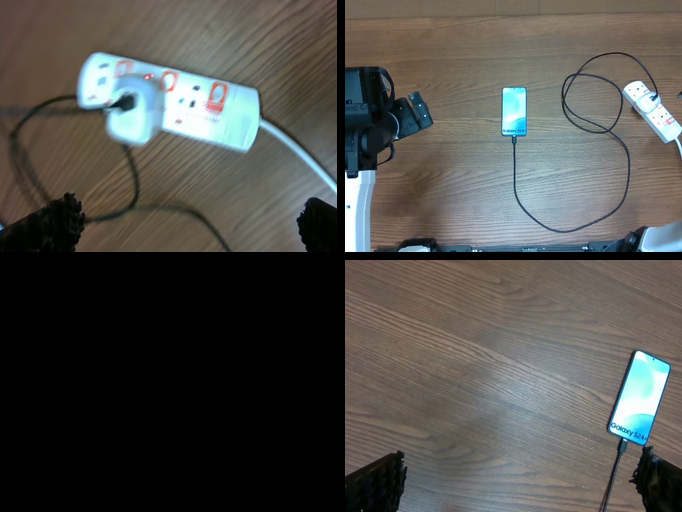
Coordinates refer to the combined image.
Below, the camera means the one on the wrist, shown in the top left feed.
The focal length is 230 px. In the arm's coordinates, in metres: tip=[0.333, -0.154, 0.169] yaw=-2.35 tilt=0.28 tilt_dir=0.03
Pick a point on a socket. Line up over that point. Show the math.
Socket: at (211, 105)
Where the gripper would land: (224, 126)
Gap right in the image ≈ -0.015 m
Gap up in the image ≈ 0.021 m
Image right, in the arm's axes = (cos(yaw), sin(yaw)) = (cos(-2.35), sin(-2.35)) = (-0.703, -0.711)
Image up, in the arm's axes = (-sin(yaw), cos(yaw)) = (0.711, -0.703)
Move = gap right * image right + gap up * image up = -0.015 * (-0.703, -0.711) + 0.021 * (0.711, -0.703) = (0.025, -0.004) m
Target = tip + move = (0.333, -0.154) + (0.025, -0.004) = (0.358, -0.158) m
Distance to move = sqrt(0.025^2 + (-0.004)^2) = 0.025 m
Lined up already (within 0.02 m)? 0.025 >= 0.02, so no
